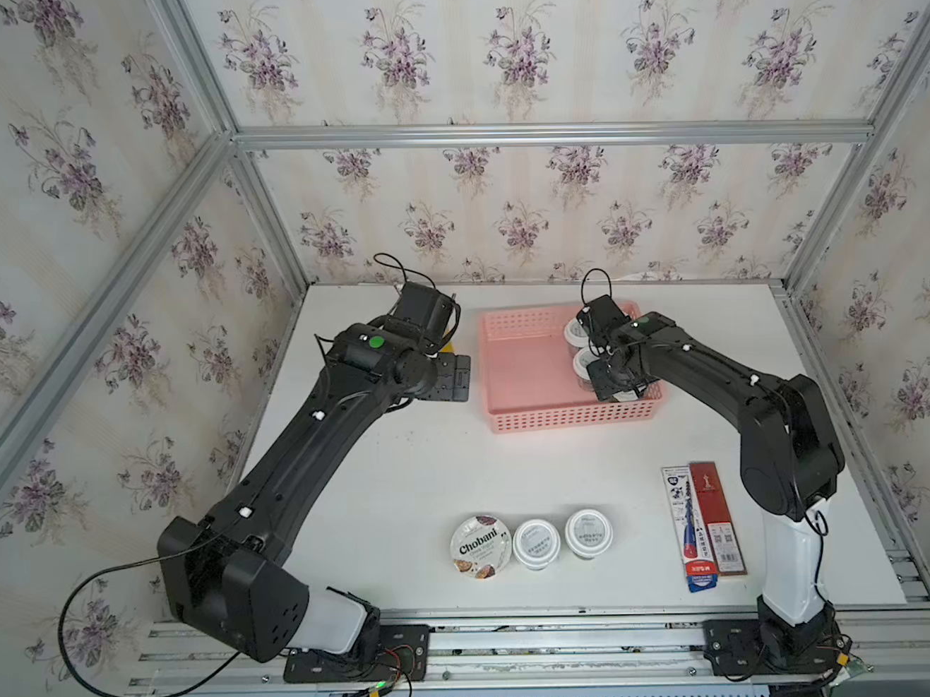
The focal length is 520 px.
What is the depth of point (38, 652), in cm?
60.3
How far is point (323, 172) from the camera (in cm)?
103.1
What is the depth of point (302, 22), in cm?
83.3
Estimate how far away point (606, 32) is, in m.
0.863
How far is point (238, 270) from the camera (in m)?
1.022
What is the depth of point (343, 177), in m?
1.048
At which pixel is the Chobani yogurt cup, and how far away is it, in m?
(481, 546), 0.797 m
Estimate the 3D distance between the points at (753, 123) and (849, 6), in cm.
21.6
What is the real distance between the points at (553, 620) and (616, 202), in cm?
80.5
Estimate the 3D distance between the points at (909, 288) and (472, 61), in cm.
87.5
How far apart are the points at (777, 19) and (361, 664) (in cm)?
114.4
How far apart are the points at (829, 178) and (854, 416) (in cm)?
49.2
